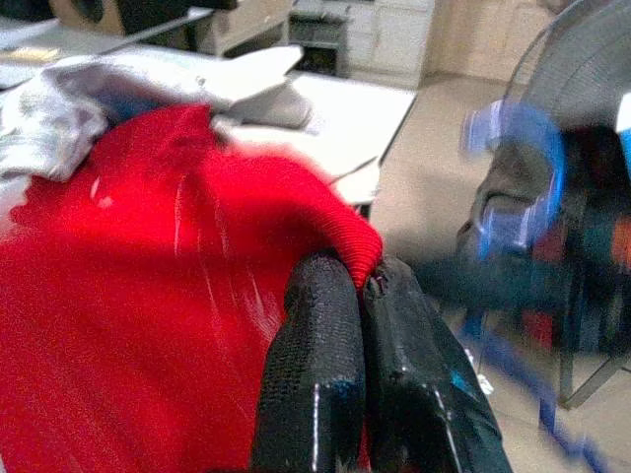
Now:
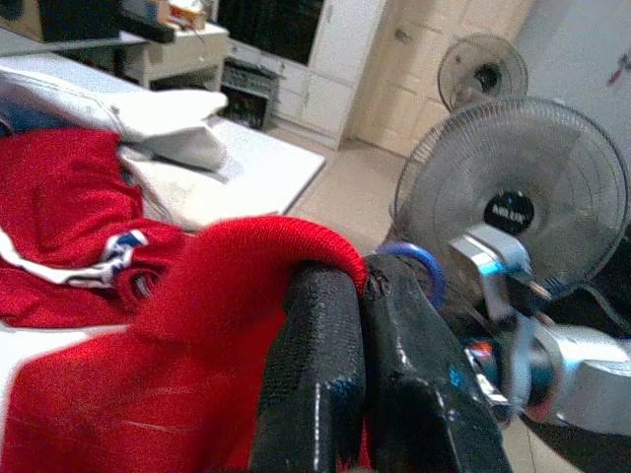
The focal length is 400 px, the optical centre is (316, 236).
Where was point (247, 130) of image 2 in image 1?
[327, 80]
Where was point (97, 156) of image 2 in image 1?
[193, 129]
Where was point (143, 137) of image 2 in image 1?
[230, 104]
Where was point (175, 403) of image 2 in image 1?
hidden
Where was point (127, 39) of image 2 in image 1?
[195, 15]
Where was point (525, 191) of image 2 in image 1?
out of view
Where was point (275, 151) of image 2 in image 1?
[359, 96]
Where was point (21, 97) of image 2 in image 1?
[118, 85]
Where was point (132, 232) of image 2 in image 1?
hidden
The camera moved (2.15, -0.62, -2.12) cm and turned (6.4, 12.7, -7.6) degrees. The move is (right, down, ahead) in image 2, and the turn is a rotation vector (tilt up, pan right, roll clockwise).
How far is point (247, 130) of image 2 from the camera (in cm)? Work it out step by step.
Same point in image 1: (327, 80)
Lens distortion: small
Corrected for the turn = (327, 80) rotated by (-6.4, -12.7, 7.6) degrees = (256, 125)
Shift in x = 256 - 247 = 9 px, too small to triangulate
Depth by eye ≈ 84.4 cm
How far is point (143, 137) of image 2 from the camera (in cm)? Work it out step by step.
Same point in image 1: (230, 104)
Lens distortion: small
Corrected for the turn = (230, 104) rotated by (-6.4, -12.7, 7.6) degrees = (152, 128)
Shift in x = 152 - 143 = 9 px, too small to triangulate
Depth by eye ≈ 50.2 cm
